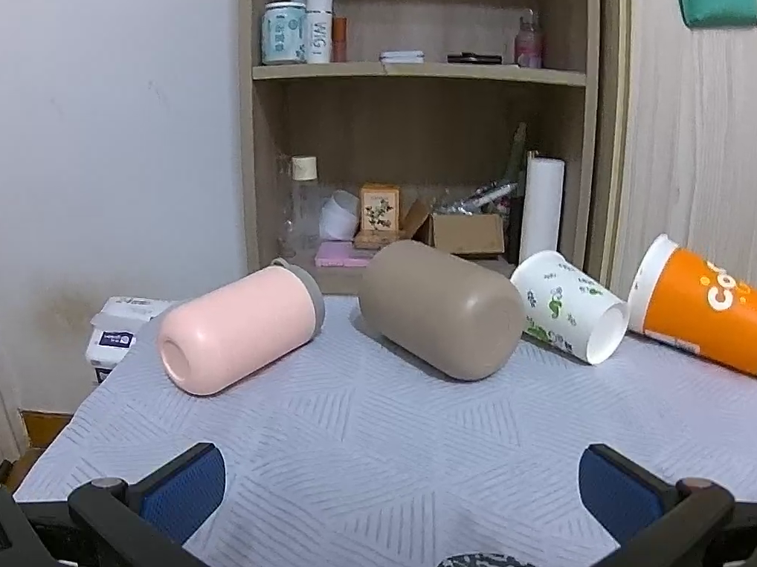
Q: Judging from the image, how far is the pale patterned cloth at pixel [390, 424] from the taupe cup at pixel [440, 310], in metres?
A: Close to 0.079 m.
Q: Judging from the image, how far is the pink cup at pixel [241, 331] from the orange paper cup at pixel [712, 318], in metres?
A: Close to 0.343 m.
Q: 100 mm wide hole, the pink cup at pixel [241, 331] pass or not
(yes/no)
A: yes
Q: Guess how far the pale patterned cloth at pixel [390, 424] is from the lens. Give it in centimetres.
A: 32.8 cm, roughly.
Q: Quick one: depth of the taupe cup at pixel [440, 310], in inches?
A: Approximately 13.9 in.
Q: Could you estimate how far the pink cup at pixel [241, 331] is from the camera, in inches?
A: Maybe 13.7 in.
